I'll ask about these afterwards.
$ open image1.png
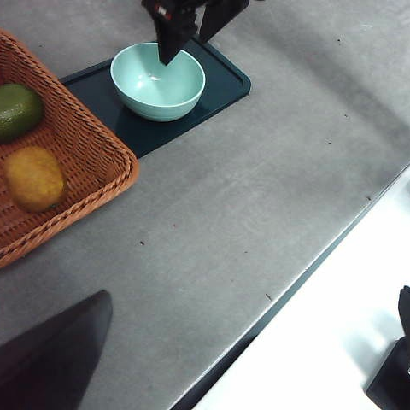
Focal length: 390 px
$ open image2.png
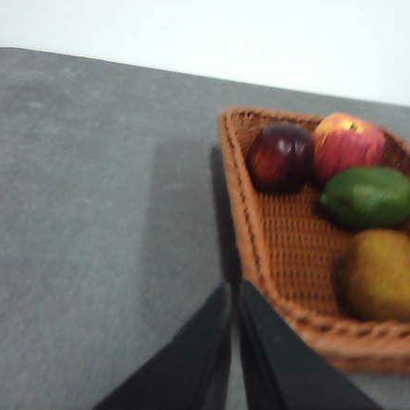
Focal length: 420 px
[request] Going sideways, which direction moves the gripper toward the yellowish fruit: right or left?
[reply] Right.
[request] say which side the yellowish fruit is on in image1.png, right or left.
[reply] Left.
